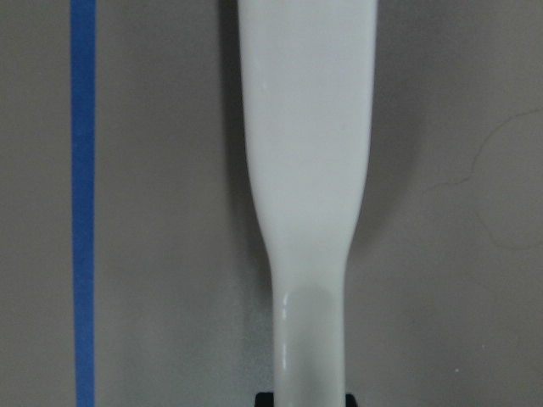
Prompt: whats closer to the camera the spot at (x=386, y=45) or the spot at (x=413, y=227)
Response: The spot at (x=386, y=45)

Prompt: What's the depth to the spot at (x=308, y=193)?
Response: 130 mm

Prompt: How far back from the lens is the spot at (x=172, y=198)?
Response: 179 mm

